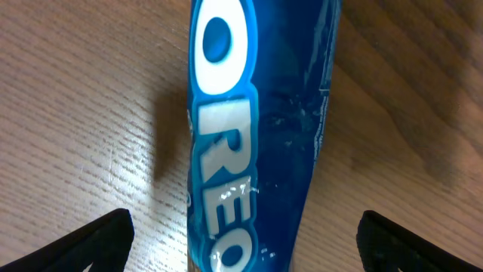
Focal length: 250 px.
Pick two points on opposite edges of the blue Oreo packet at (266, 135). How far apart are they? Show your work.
Actual size ≈ 4.1 cm
Edges: (192, 134), (322, 136)
Size in the image = √((322 - 192)² + (136 - 134)²) = 130 px
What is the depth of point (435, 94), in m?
0.11
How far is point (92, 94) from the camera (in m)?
0.10
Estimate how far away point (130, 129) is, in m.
0.11
